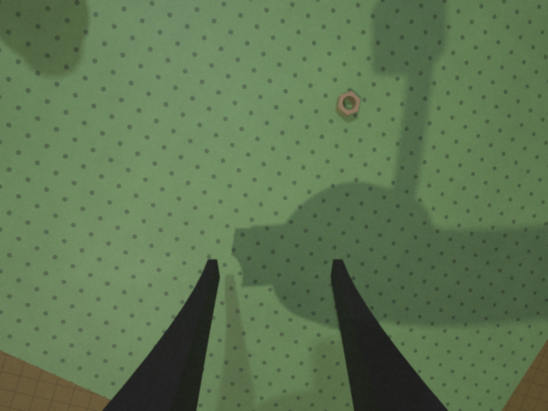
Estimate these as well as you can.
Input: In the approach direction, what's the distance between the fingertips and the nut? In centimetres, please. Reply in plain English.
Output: The nut is 7.2 cm ahead.
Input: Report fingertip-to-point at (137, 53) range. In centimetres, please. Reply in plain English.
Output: Close to 14.9 cm.
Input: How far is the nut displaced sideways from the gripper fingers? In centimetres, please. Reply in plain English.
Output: That's 4.9 cm to the right.
